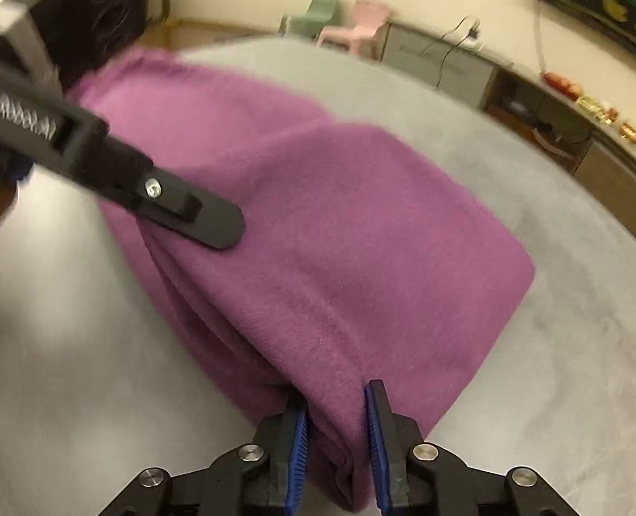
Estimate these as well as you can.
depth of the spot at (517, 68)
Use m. 1.218
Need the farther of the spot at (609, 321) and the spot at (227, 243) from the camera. spot at (609, 321)
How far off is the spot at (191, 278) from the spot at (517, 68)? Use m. 1.792
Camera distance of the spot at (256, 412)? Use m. 0.137
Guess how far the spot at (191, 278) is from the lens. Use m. 0.122
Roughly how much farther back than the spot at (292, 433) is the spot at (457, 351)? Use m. 0.064
